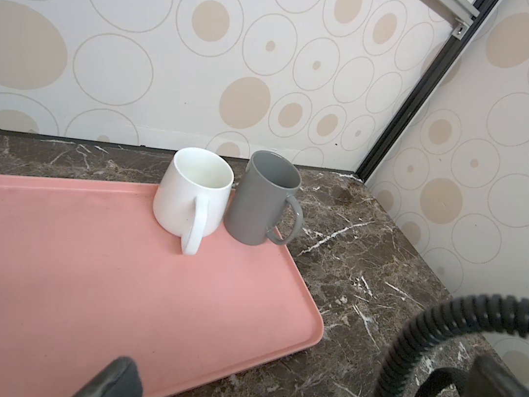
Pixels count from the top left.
If the gray mug at (267, 195) were picked up and set down at the pink tray at (66, 284), which way would it have moved across the image: left or right? -> Left
Vertical direction only, in the image: which way is the gray mug at (267, 195) from the pink tray at (66, 284), up or down? -> Up
